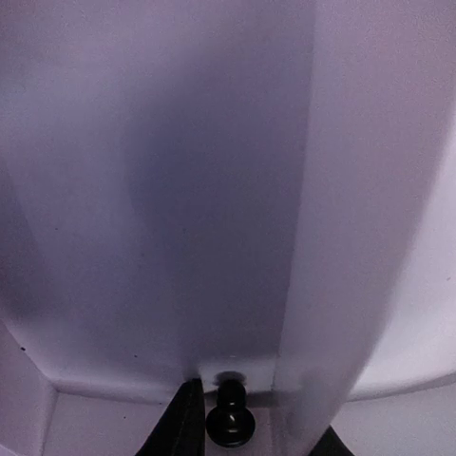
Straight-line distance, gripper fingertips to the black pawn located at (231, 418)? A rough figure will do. 1 centimeter
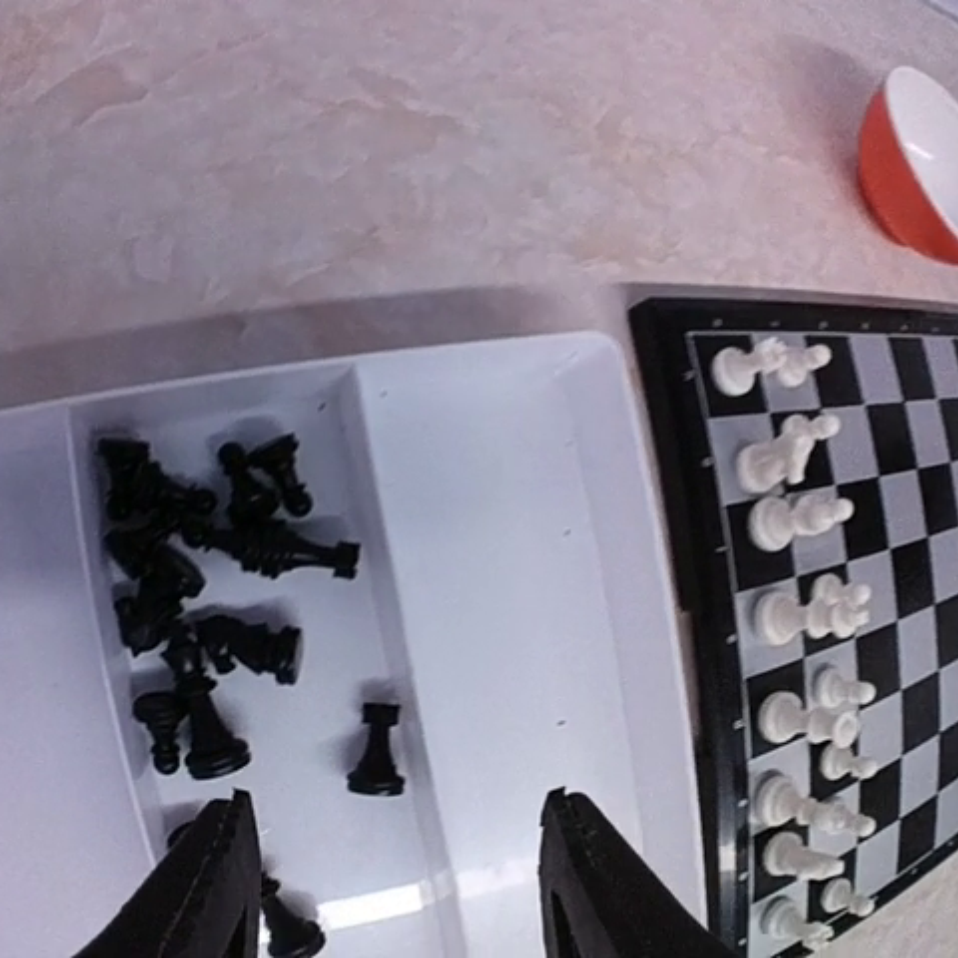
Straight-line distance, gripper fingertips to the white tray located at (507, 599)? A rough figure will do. 14 centimeters
